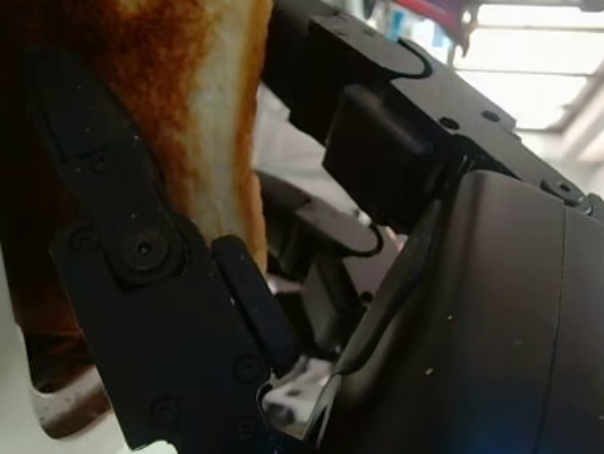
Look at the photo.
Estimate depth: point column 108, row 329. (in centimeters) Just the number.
7.2
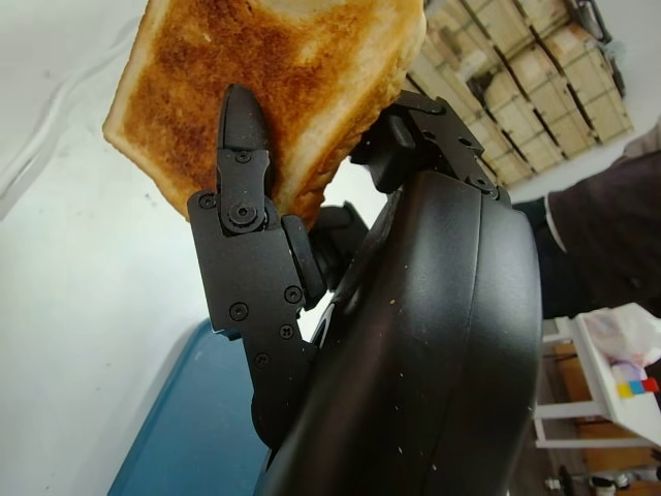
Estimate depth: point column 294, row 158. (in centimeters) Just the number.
9.6
